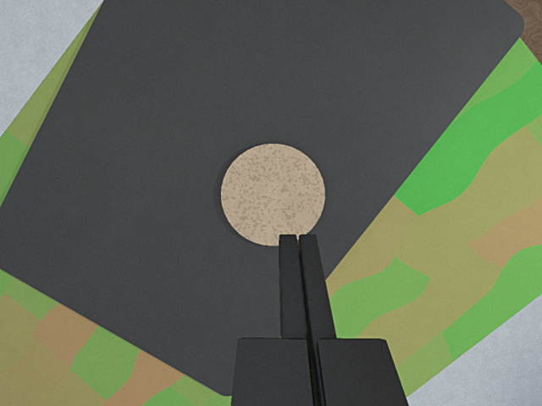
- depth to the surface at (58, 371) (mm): 332
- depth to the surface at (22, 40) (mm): 1078
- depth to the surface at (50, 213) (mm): 289
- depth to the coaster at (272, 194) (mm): 279
